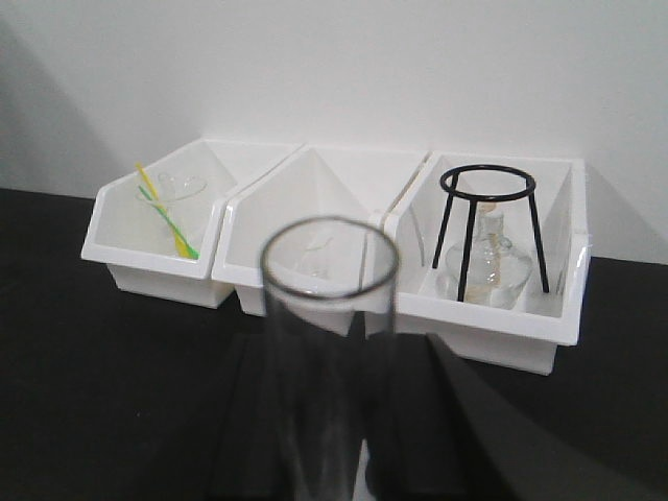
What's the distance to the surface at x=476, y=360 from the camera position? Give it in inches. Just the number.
17.3
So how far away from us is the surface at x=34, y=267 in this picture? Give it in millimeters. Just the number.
641
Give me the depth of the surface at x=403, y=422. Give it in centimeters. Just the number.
8.4
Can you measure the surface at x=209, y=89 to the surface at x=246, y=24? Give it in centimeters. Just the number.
10.1
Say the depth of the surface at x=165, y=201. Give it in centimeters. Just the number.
58.7
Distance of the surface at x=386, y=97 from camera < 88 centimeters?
Yes.
